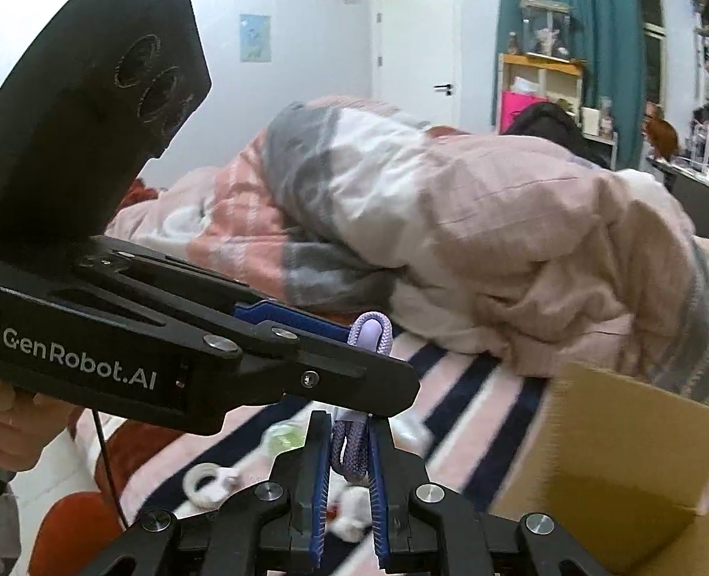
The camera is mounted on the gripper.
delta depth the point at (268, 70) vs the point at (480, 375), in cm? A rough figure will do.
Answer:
Approximately 196 centimetres
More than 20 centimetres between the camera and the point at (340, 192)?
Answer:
Yes
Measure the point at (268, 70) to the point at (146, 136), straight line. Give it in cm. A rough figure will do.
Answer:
Approximately 285 centimetres
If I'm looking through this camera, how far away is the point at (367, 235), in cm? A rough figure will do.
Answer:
Approximately 47 centimetres
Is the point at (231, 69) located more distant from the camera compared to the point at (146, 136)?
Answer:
Yes
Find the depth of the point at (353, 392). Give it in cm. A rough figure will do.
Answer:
Approximately 10 centimetres
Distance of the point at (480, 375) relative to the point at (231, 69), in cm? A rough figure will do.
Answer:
Approximately 263 centimetres
